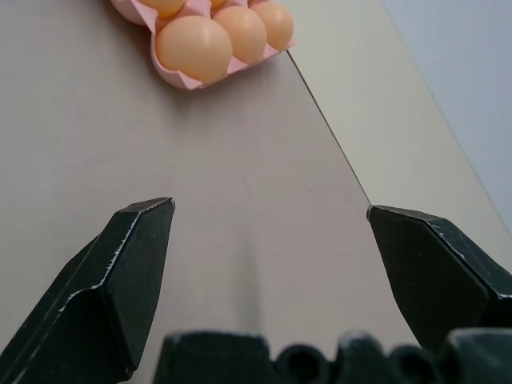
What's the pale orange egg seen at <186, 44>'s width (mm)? About 44 mm
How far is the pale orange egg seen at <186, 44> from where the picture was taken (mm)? About 183 mm
